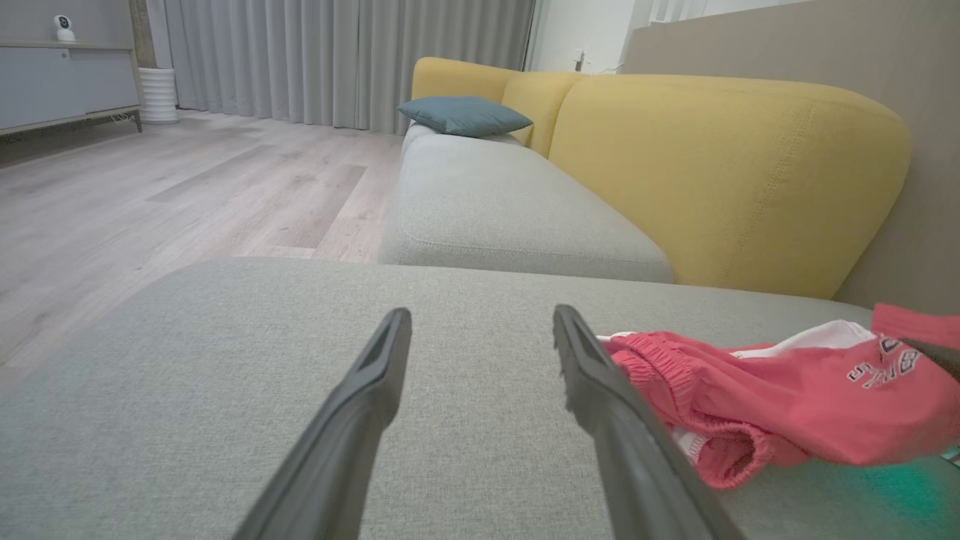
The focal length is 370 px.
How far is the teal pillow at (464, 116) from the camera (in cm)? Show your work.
Real span ≈ 54.7 cm
Endpoints: (408, 116), (524, 116)
Span in pixels = 524 − 408 = 116 px
Depth = focal length × real span ÷ span in pixels = 370 × 54.7 ÷ 116 = 174.5 cm
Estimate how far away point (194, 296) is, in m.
0.344
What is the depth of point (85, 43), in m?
1.737
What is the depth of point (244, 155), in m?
2.098
